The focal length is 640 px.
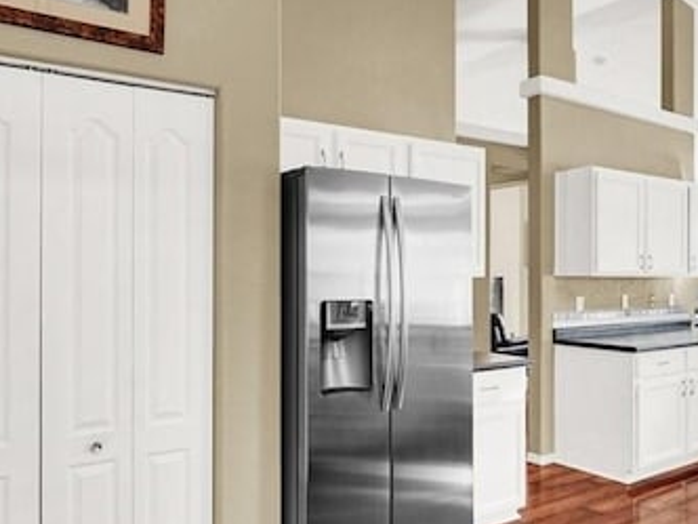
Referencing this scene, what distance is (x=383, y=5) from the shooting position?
150 inches

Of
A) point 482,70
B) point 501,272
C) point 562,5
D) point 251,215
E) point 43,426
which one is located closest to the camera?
point 43,426

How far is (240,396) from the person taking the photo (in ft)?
8.18

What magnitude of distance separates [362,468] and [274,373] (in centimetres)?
54

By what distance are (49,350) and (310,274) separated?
3.17 ft

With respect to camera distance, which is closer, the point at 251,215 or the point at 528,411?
the point at 251,215

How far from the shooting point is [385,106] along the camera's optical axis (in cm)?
378

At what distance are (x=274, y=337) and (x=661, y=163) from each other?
4.16 m

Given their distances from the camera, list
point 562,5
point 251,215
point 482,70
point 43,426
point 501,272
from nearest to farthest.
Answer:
point 43,426 < point 251,215 < point 562,5 < point 482,70 < point 501,272

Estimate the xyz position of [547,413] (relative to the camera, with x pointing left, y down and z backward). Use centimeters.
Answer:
(-143, 109, -463)

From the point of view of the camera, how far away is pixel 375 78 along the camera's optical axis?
3.75 m

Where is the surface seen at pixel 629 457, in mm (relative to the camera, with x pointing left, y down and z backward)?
(-1793, 1255, -4123)

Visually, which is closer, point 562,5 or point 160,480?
point 160,480

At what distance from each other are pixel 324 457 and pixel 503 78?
502 cm

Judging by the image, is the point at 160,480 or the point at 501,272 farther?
the point at 501,272

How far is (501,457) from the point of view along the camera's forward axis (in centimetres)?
345

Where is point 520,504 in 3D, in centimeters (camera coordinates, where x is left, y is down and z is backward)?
(-95, 134, -355)

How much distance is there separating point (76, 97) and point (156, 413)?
1163 millimetres

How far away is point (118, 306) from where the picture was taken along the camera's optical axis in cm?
228

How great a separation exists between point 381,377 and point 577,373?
7.75ft

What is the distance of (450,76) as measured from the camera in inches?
158

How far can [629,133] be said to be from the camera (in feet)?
17.0

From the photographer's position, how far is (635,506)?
3.80m
